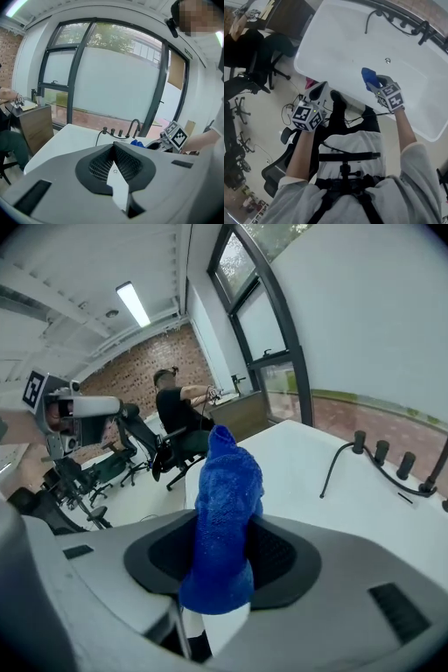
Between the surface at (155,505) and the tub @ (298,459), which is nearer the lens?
the tub @ (298,459)
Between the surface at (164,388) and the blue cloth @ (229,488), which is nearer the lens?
the blue cloth @ (229,488)
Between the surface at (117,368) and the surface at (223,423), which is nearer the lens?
the surface at (223,423)
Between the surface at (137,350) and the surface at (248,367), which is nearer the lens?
the surface at (248,367)
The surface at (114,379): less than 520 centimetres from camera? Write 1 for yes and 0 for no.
1
